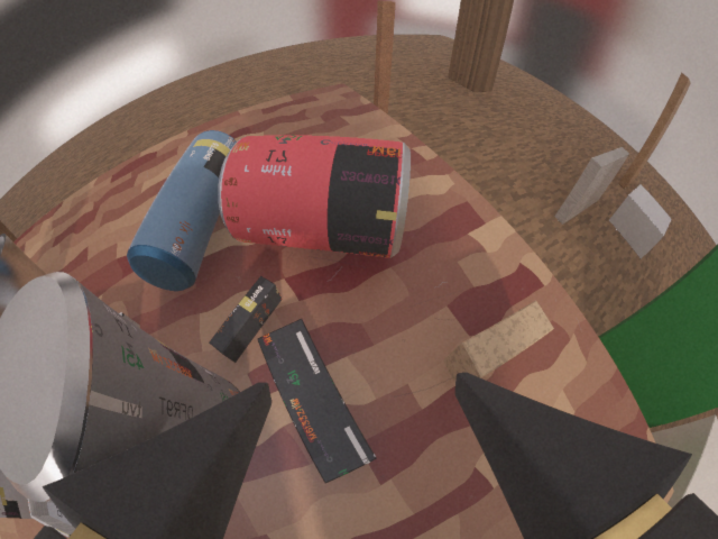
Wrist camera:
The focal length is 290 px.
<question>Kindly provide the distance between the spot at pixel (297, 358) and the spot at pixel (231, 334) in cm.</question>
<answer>3.9 cm</answer>
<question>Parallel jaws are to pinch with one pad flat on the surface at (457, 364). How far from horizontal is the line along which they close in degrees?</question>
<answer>0 deg</answer>
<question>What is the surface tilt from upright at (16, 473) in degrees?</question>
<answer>90 deg</answer>
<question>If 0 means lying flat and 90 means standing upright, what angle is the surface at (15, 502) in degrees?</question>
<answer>90 deg</answer>
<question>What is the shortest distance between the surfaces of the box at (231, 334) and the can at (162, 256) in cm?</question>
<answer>4.1 cm</answer>
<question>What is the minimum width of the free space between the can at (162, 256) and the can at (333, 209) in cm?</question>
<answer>2.1 cm</answer>
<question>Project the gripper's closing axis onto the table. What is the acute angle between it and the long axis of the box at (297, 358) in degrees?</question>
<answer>64 deg</answer>
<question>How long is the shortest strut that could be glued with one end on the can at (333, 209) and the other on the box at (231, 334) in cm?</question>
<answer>2.2 cm</answer>
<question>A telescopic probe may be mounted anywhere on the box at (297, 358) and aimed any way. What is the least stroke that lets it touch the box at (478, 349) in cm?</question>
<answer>6.0 cm</answer>
